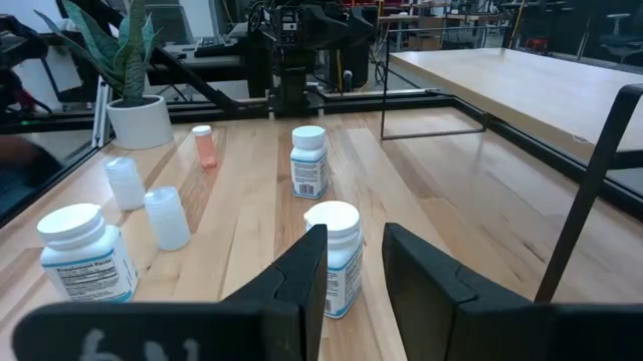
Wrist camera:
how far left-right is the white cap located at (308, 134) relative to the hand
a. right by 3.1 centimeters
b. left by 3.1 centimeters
b
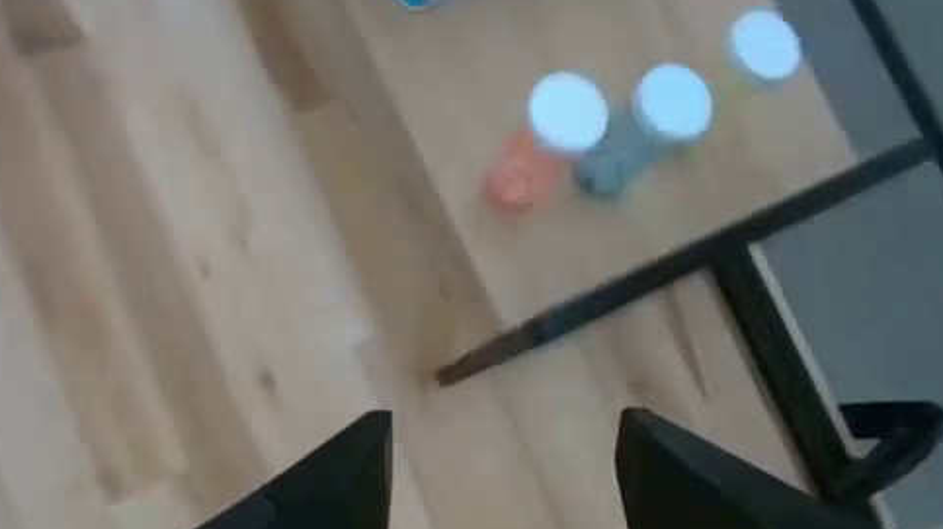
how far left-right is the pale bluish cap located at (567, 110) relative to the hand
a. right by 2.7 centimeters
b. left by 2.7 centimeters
a
